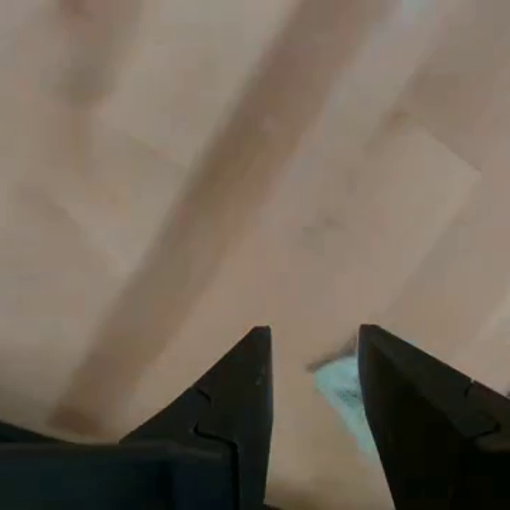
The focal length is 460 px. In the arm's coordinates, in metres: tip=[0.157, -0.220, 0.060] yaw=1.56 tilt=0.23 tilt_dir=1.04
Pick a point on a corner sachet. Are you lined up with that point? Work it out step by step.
Corner sachet: pixel (336, 386)
Going straight down, the gripper lands at: (263, 235)
Offset right in the image ≈ 0.031 m
Offset up in the image ≈ -0.074 m
Image right, in the arm's axes = (cos(yaw), sin(yaw)) = (cos(1.56), sin(1.56)) = (0.011, 1.000)
Image up, in the arm's axes = (-sin(yaw), cos(yaw)) = (-1.000, 0.011)
Move = offset right × image right + offset up × image up = 0.031 × (0.011, 1.000) + (-0.074) × (-1.000, 0.011) = (0.074, 0.030) m
New position = tip + move = (0.157, -0.220) + (0.074, 0.030) = (0.231, -0.190) m
Length of the move = √(0.074² + 0.030²) = 0.080 m
Lined up (within 0.02 m)? 0.080 ≥ 0.02, so no
